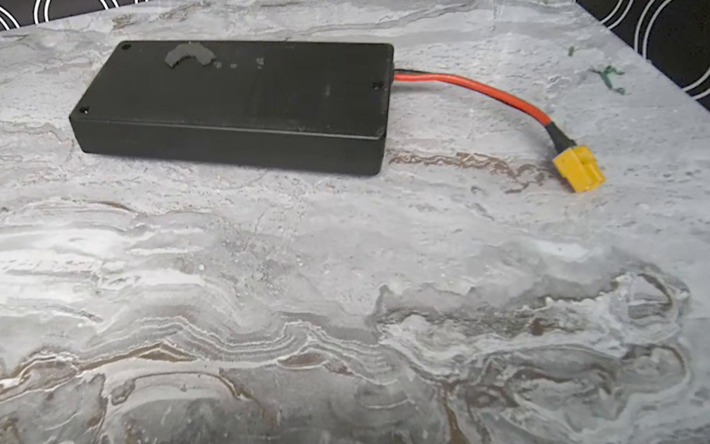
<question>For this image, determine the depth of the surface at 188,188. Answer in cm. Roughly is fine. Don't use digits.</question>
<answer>twenty-two centimetres</answer>
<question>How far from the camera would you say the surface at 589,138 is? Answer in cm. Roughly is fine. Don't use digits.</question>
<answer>twenty-five centimetres</answer>
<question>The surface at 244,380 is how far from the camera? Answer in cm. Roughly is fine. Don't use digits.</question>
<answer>fifteen centimetres</answer>
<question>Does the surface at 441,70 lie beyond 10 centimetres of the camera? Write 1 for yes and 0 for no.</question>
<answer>1</answer>
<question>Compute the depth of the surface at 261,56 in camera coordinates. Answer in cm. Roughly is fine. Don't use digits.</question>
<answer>twenty-five centimetres</answer>
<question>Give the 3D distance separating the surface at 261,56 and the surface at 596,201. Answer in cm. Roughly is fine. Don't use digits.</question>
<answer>sixteen centimetres</answer>
